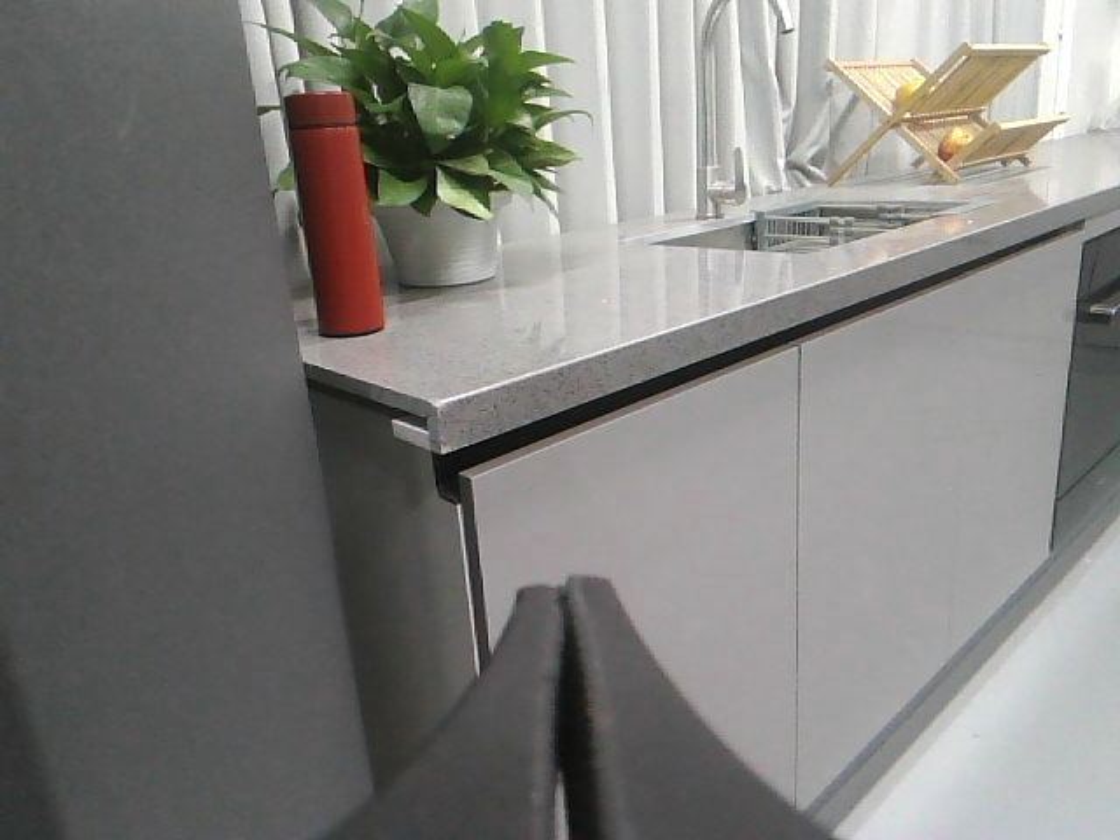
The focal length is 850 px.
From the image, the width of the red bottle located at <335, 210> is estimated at 6.8 centimeters.
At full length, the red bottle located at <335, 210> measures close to 23.0 centimeters.
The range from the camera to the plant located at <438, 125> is 93.2 centimeters.
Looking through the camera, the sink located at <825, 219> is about 152.8 centimeters away.
